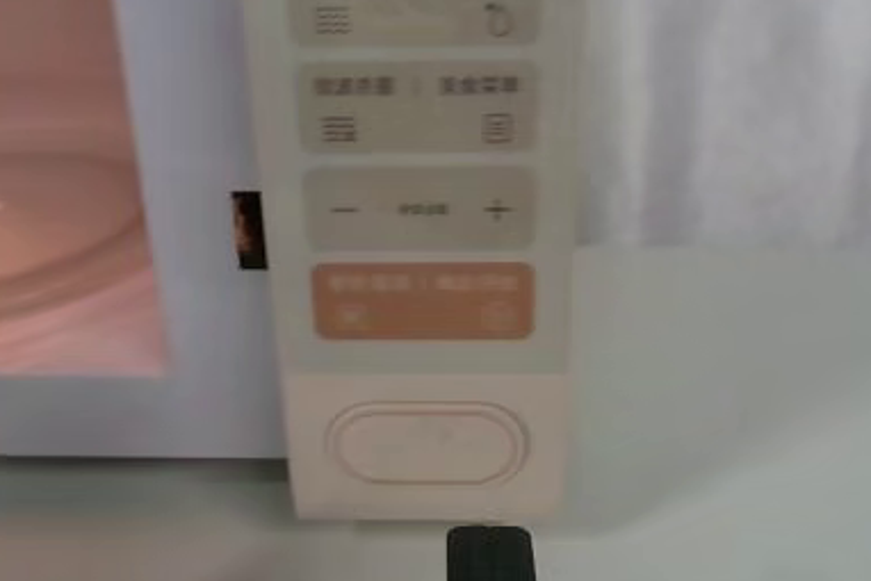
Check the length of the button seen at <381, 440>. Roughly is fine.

It's about 2 in long.

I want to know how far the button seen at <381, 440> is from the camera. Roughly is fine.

About 10 in.

